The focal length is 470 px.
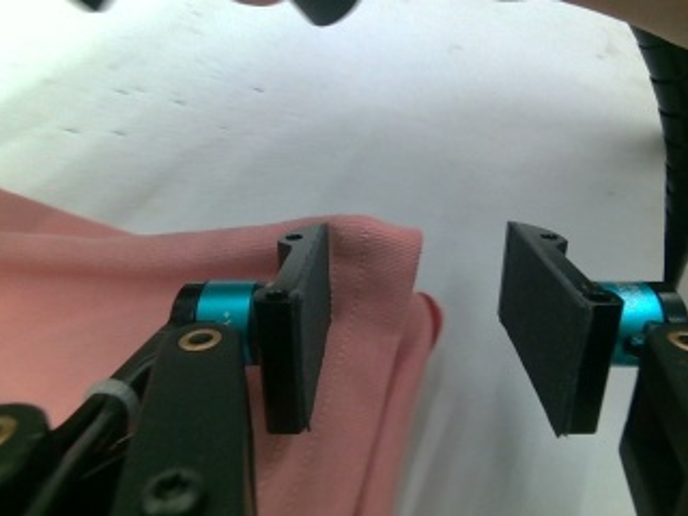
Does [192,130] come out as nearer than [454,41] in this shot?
Yes

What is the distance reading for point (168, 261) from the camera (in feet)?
0.428

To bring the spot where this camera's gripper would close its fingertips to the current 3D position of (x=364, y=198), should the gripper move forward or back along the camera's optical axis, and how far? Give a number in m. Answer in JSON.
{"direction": "forward", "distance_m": 0.055}

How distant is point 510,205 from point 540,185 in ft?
0.054

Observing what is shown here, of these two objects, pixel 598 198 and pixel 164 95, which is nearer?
pixel 598 198

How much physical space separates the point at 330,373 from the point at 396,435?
0.024m

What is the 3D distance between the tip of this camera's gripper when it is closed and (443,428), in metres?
0.037

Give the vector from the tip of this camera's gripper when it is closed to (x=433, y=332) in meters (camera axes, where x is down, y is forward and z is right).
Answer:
(0.014, 0.019, 0.008)

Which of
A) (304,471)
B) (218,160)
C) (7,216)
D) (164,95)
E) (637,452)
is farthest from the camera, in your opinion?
(164,95)

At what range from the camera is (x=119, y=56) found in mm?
226

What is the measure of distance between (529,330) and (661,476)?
35 millimetres

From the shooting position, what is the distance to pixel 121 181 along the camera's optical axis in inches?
6.92

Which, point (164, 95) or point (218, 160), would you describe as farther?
point (164, 95)

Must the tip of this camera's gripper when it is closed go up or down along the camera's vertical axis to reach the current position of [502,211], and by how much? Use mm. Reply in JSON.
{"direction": "up", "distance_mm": 24}

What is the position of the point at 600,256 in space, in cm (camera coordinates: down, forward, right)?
(0.0, 14.8, 8.5)

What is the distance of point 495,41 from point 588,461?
19.9cm

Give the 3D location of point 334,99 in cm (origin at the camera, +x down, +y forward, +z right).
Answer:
(-6.8, 20.3, -0.4)

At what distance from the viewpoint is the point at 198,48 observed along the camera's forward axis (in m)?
0.230

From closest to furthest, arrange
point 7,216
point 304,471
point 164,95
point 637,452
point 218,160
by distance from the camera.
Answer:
point 637,452 < point 304,471 < point 7,216 < point 218,160 < point 164,95

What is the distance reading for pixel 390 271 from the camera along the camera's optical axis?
0.119 metres

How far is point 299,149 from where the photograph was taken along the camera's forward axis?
0.184 metres

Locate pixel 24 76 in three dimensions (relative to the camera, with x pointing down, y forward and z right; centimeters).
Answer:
(-8.1, 21.7, -14.2)

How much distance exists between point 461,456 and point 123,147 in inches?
6.47

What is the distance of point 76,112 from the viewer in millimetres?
200

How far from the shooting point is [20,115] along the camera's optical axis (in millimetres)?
200

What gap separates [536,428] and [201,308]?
8.9 cm

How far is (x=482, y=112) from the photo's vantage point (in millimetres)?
196
